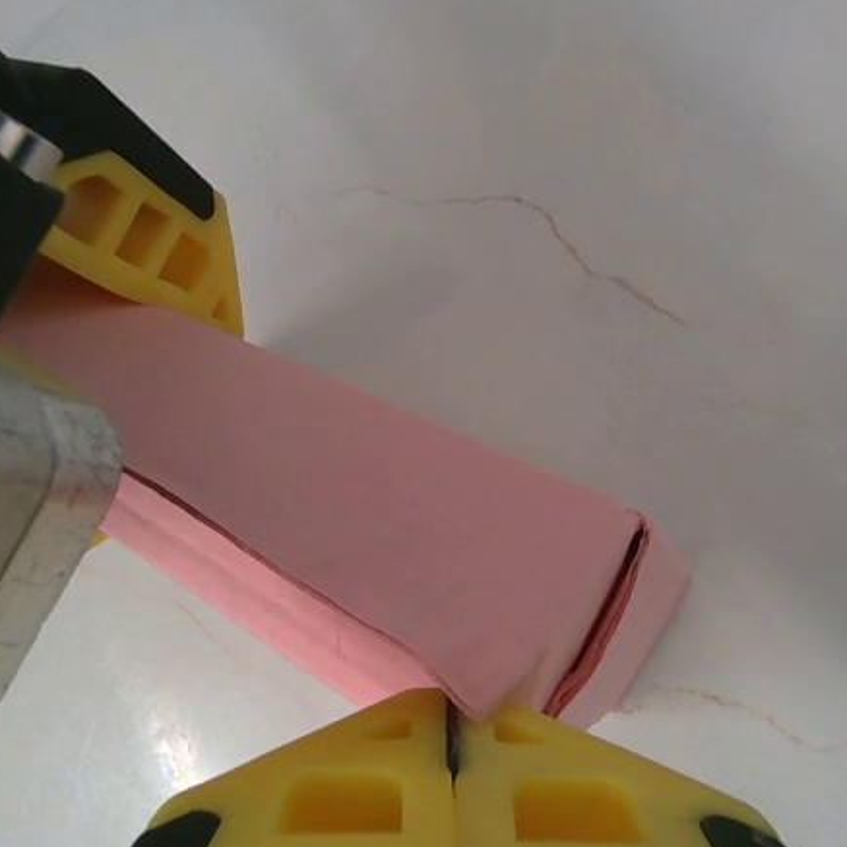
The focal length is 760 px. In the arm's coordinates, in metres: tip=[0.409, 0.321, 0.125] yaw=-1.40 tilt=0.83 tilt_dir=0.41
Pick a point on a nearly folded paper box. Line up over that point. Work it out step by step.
Nearly folded paper box: at (396, 537)
Spot straight below the gripper: (560, 724)
Gap right in the image ≈ -0.006 m
Gap up in the image ≈ 0.022 m
Image right, in the arm's axes = (cos(yaw), sin(yaw)) = (cos(-1.40), sin(-1.40)) = (0.170, -0.985)
Image up, in the arm's axes = (-sin(yaw), cos(yaw)) = (0.985, 0.170)
Move = gap right · image right + gap up · image up = -0.006 · (0.170, -0.985) + 0.022 · (0.985, 0.170) = (0.021, 0.010) m
Target = tip + move = (0.409, 0.321) + (0.021, 0.010) = (0.430, 0.331) m
Distance to move = √(0.021² + 0.010²) = 0.023 m
Lined up to begin with (within 0.02 m)? 0.023 ≥ 0.02, so no
